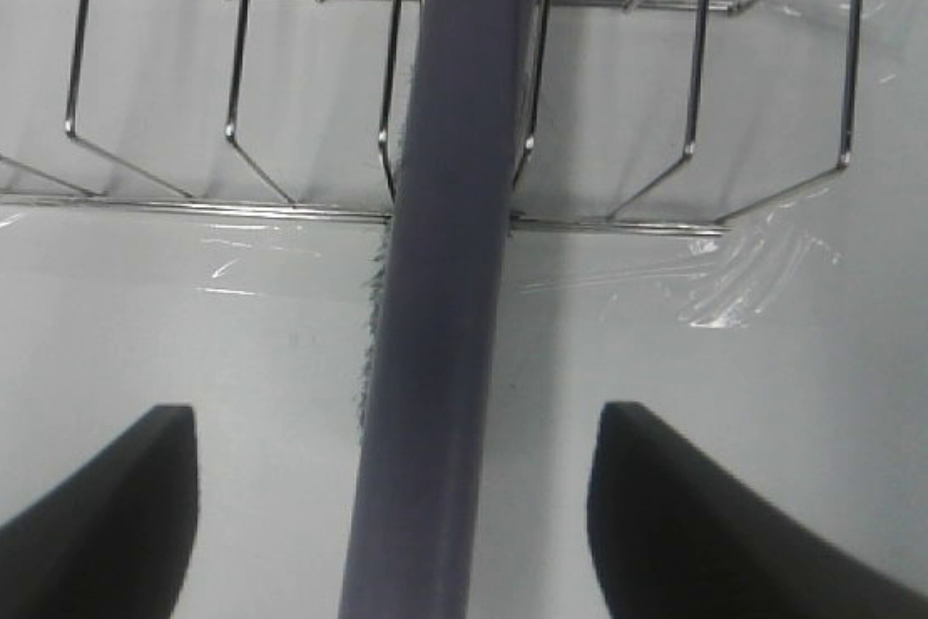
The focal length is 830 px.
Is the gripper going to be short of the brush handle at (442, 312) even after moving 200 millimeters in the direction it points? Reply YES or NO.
NO
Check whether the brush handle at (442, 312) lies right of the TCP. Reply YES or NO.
YES
